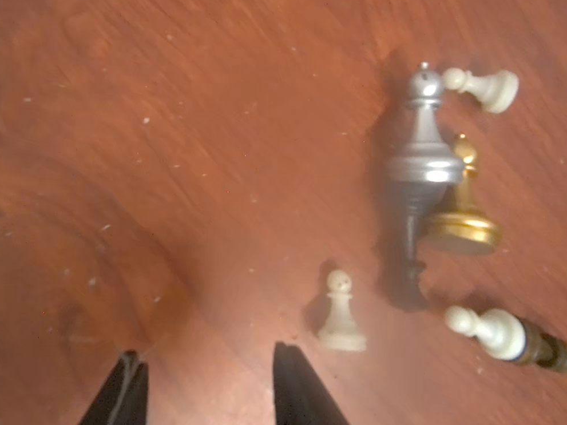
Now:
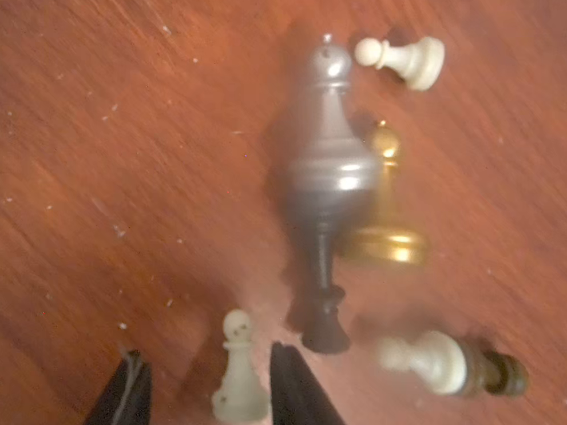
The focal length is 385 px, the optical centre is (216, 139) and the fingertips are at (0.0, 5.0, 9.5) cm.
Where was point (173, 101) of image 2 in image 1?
[297, 105]
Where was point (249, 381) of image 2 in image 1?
[345, 326]
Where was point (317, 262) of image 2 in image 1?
[405, 237]
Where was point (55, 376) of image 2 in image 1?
[201, 301]
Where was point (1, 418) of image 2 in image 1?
[162, 326]
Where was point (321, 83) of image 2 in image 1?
[418, 99]
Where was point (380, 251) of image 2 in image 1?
[460, 232]
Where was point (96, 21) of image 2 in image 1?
[244, 40]
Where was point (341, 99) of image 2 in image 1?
[434, 113]
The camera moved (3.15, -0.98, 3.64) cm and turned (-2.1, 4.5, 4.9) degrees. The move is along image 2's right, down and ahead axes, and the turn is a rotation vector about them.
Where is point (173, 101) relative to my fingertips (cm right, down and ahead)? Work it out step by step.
Same point in image 1: (297, 105)
Lens distortion: small
With the camera's turn undone = (297, 105) rotated by (2.1, -4.5, -4.9) degrees = (262, 86)
Parallax in x = 262 − 173 = 89 px
Pixels from centre = 262 − 216 = 46 px
Depth = (focal length × move right − pixels from centre × move ahead) / parallax = (385 × 3.15 − 46 × 3.64) / 89 = (1212.75 − 167.44) / 89 = 1045.31 / 89 = 11.7 cm
Right of the camera = (x − centre x) × depth / focal length = (173 − 216) × 11.7 / 385 = -1.3 cm
Down from the camera = (y − centre y) × depth / focal length = (101 − 139) × 11.7 / 385 = -1.2 cm
Offset = (right, down, depth) − fingertips = (-1.3, -1.2, 11.7) − (0.0, 5.0, 9.5) = (-1.3, -6.2, 2.2) cm
Between the fingers? no
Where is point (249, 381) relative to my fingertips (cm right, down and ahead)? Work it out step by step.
Same point in image 1: (345, 326)
Lens distortion: small
With the camera's turn undone = (345, 326) rotated by (2.1, -4.5, -4.9) degrees = (325, 295)
Parallax in y = 295 − 381 = -86 px
Pixels from centre = 295 − 139 = 156 px
Depth = (focal length × move down − pixels from centre × move ahead) / parallax = (385 × (-0.98) − 156 × 3.64) / (-86) = (-377.3 − 567.84) / (-86) = -945.14 / (-86) = 11.0 cm
Right of the camera ≈ 1.0 cm
Down from the camera ≈ 6.5 cm
Offset = (right, down, depth) − fingertips = (1.0, 6.5, 11.0) − (0.0, 5.0, 9.5) = (1.0, 1.5, 1.5) cm
Between the fingers? no
